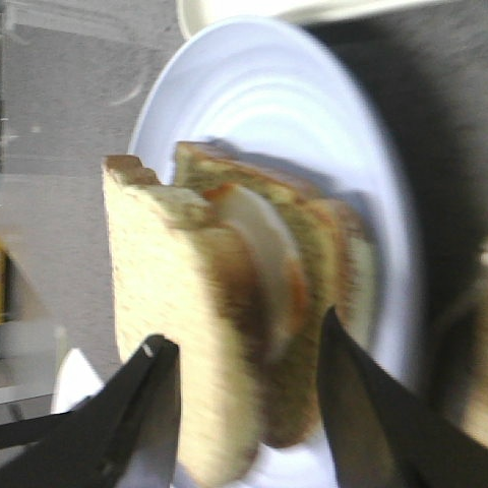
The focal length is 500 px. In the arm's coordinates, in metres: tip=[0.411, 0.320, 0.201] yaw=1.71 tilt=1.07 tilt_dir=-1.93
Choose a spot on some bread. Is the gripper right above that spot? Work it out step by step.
Bread: at (185, 280)
Spot straight below the gripper: (447, 342)
Offset right in the image ~ -0.047 m
Offset up in the image ~ 0.021 m
Image right, in the arm's axes = (cos(yaw), sin(yaw)) = (cos(1.71), sin(1.71)) = (-0.139, 0.990)
Image up, in the arm's axes = (-sin(yaw), cos(yaw)) = (-0.990, -0.139)
Move = offset right * image right + offset up * image up = -0.047 * (-0.139, 0.990) + 0.021 * (-0.990, -0.139) = (-0.014, -0.049) m
Target = tip + move = (0.411, 0.320) + (-0.014, -0.049) = (0.397, 0.271) m
Length of the move = sqrt((-0.014)**2 + (-0.049)**2) = 0.051 m
Lined up (within 0.02 m)? 0.051 >= 0.02, so no
